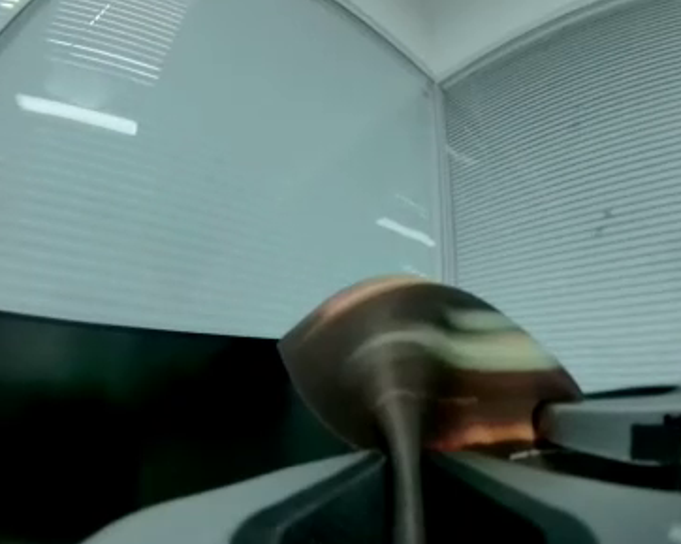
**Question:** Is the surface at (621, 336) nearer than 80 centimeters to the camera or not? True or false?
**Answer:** True.

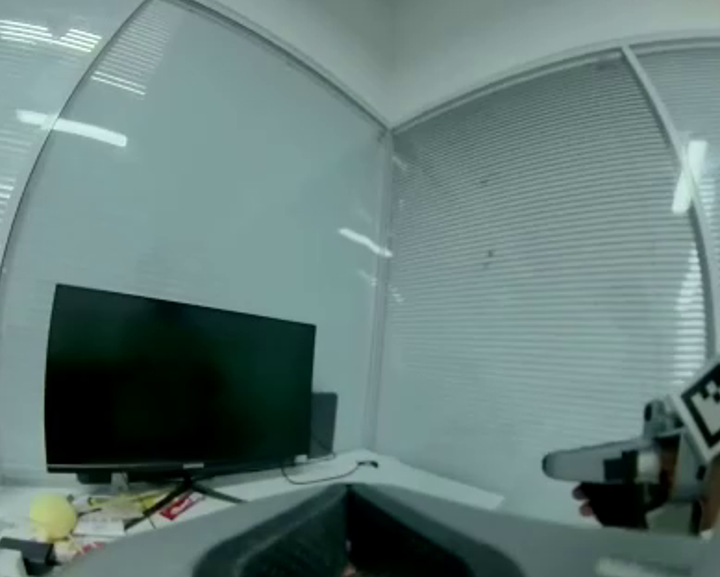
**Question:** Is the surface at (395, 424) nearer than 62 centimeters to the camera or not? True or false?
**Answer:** False.

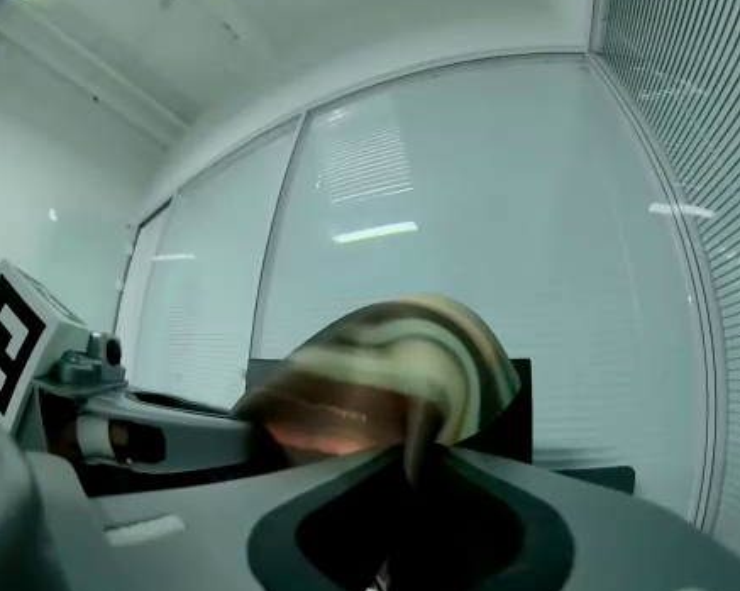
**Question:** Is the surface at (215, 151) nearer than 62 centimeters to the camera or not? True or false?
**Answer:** False.

